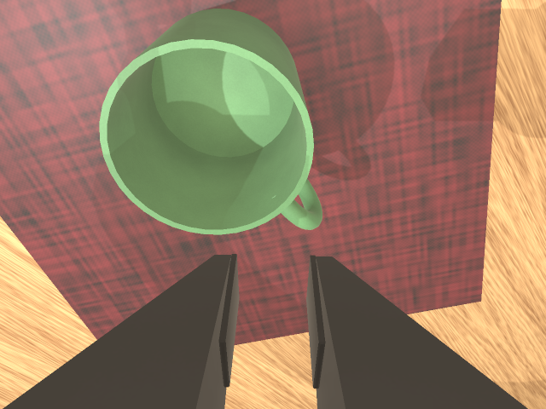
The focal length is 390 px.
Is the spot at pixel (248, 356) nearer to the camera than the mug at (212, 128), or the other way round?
mug at (212, 128)
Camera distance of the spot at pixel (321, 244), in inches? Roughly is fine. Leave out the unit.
12
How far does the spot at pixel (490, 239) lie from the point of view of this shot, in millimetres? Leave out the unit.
305
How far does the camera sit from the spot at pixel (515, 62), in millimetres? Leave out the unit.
230
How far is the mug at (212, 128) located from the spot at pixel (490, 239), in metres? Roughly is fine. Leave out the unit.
0.23
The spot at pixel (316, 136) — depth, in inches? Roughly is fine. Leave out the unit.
10
